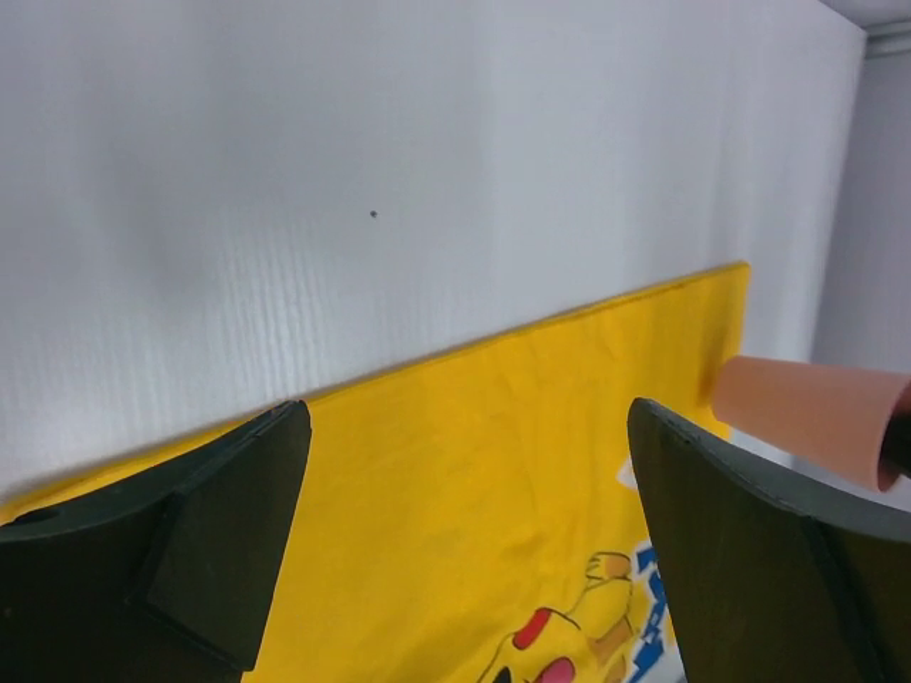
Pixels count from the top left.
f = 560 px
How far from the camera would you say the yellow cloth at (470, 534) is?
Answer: 0.321 m
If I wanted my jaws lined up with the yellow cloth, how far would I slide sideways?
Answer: 0.003 m to the right
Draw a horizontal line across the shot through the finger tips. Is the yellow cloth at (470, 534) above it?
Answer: no
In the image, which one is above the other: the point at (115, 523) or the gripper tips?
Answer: the gripper tips
